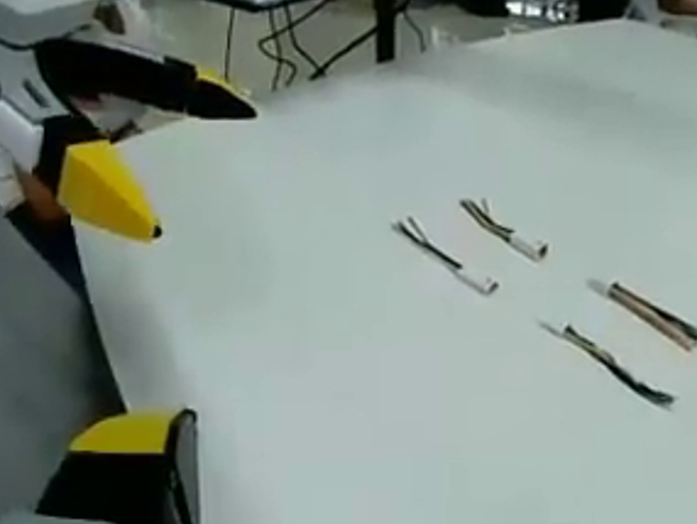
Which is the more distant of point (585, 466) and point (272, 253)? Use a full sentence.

In this photo, of point (585, 466) and point (272, 253), the more distant one is point (272, 253).

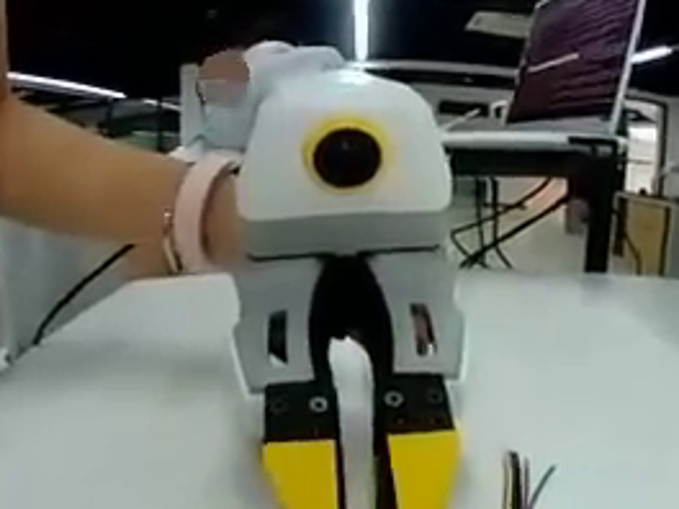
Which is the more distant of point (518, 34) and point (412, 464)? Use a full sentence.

In this photo, of point (518, 34) and point (412, 464), the more distant one is point (518, 34).

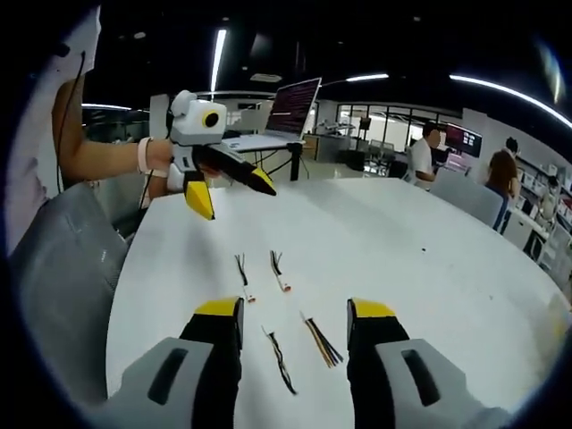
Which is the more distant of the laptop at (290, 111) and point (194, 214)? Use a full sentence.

In this photo, of the laptop at (290, 111) and point (194, 214), the more distant one is the laptop at (290, 111).

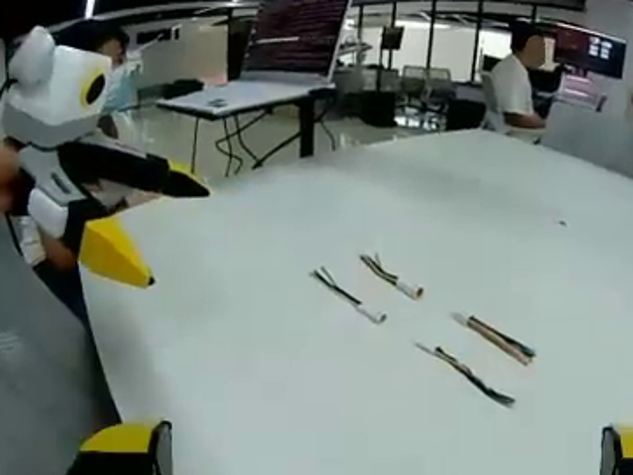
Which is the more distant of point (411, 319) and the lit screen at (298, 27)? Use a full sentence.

In this photo, of point (411, 319) and the lit screen at (298, 27), the more distant one is the lit screen at (298, 27).

